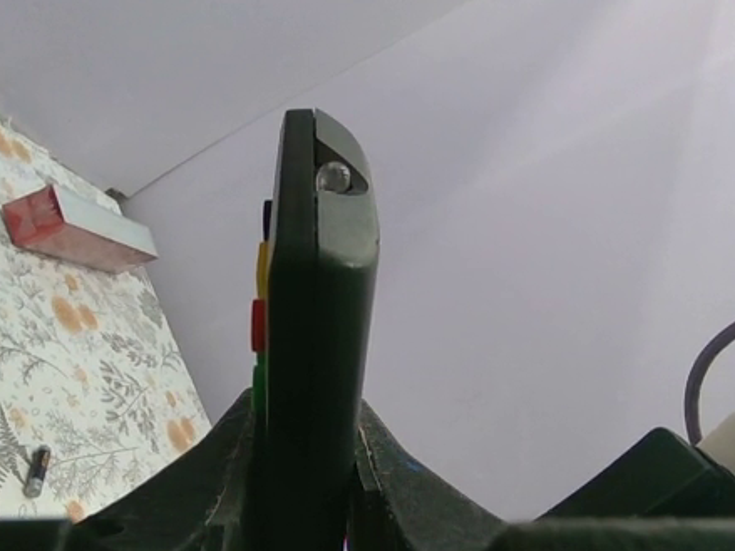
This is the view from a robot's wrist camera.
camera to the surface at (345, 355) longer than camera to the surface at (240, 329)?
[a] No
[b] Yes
a
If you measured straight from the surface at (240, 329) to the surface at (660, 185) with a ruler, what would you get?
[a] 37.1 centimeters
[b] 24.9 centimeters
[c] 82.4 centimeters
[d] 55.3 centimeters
d
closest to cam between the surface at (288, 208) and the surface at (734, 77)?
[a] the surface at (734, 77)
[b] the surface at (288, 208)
b
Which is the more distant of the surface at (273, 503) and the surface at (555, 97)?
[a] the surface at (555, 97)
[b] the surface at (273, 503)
a
